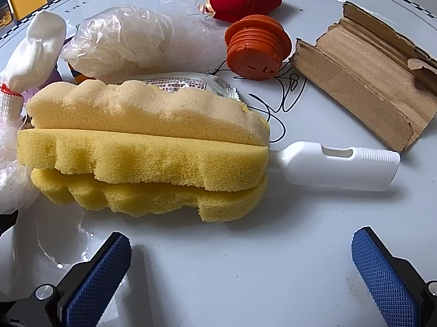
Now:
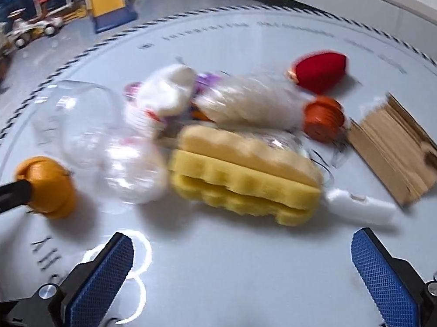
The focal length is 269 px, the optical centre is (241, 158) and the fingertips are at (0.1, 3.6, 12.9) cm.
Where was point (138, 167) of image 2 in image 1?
out of view
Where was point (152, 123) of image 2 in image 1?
[7, 101]
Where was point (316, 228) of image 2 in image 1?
[271, 213]
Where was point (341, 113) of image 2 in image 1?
[283, 33]
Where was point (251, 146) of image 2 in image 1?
[127, 93]
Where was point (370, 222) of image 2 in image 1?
[363, 188]
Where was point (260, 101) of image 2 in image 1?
[152, 31]
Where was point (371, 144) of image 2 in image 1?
[336, 68]
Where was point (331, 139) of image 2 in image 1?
[274, 74]
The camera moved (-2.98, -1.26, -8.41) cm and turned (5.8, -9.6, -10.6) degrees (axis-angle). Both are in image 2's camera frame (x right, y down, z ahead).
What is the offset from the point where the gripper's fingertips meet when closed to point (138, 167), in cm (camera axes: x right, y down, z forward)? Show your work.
Match in image 1: out of view, so can't triangulate
Depth: about 19.0 cm
Right of the camera: about -7.7 cm
Down from the camera: about 0.6 cm
Offset = (right, down, depth) - fingertips = (-7.7, 0.6, 19.0) - (0.1, 3.6, 12.9) = (-7.8, -3.0, 6.1) cm
Is that point where the fingertips would close? no
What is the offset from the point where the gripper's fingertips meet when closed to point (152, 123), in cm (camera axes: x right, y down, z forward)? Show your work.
Match in image 1: (7, 101)
Lens distortion: too large to triangulate
Depth: about 21.8 cm
Right of the camera: about -7.6 cm
Down from the camera: about -3.0 cm
Offset = (right, down, depth) - fingertips = (-7.6, -3.0, 21.8) - (0.1, 3.6, 12.9) = (-7.7, -6.6, 8.9) cm
Is that point where the fingertips would close? no
